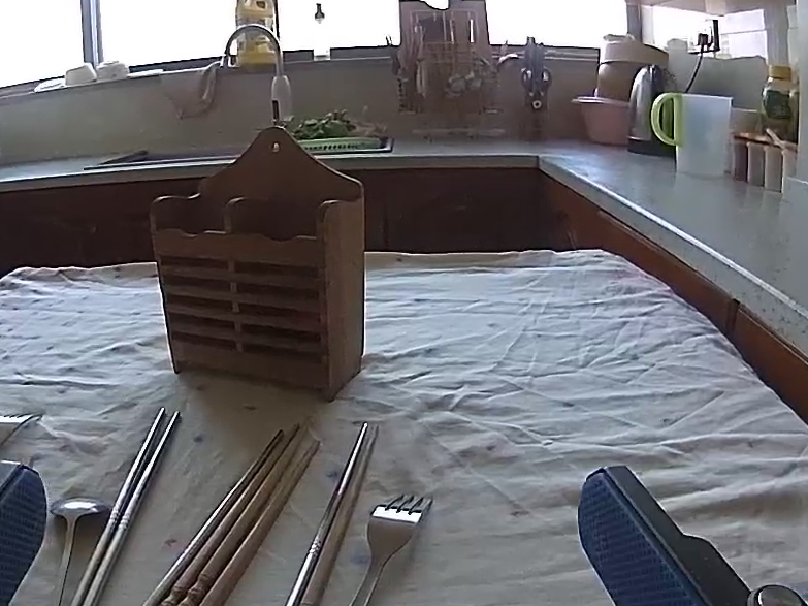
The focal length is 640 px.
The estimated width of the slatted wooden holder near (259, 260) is 16 centimeters.
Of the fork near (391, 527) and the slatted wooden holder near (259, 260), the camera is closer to the fork.
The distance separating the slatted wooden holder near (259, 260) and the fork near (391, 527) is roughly 21 centimeters.
